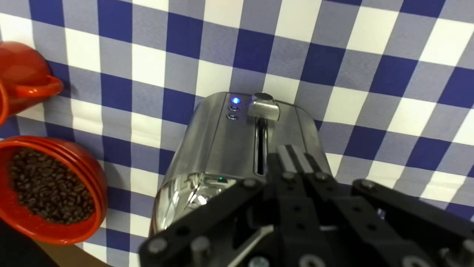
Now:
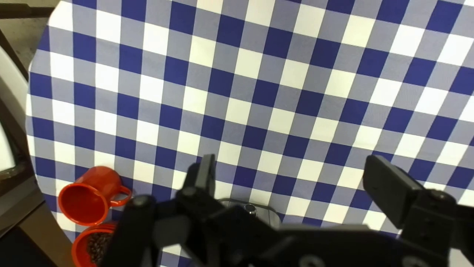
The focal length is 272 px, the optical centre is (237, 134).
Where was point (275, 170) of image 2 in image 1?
[307, 35]
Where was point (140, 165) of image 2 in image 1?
[76, 40]
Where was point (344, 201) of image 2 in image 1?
[428, 93]
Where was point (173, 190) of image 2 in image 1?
[136, 84]
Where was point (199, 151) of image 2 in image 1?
[171, 4]
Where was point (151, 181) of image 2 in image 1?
[97, 68]
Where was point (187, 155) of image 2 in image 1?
[152, 13]
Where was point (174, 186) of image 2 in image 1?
[138, 76]
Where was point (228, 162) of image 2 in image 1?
[223, 22]
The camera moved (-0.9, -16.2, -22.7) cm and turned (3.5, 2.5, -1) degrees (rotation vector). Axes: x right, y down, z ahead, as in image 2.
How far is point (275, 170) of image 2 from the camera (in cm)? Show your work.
In image 1: (307, 35)
Lens distortion: small
Corrected for the turn = (307, 35) rotated by (-3.5, -2.5, 1) degrees = (295, 55)
Shift in y = 55 - 170 = -115 px
Pixels from centre = 55 - 134 = -79 px
Depth = (focal length × move down - pixels from centre × move ahead) / shift = (272 × (-16.2) - (-79) × (-22.7)) / (-115) = (-4406.4 - 1793.3) / (-115) = -6199.7 / (-115) = 53.9 cm
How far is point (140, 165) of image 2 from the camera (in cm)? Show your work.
In image 1: (76, 40)
Lens distortion: small
Corrected for the turn = (76, 40) rotated by (-3.5, -2.5, 1) degrees = (64, 53)
Shift in y = 53 - 165 = -112 px
Pixels from centre = 53 - 134 = -81 px
Depth = (focal length × move down - pixels from centre × move ahead) / shift = (272 × (-16.2) - (-81) × (-22.7)) / (-112) = (-4406.4 - 1838.7) / (-112) = -6245.1 / (-112) = 55.8 cm
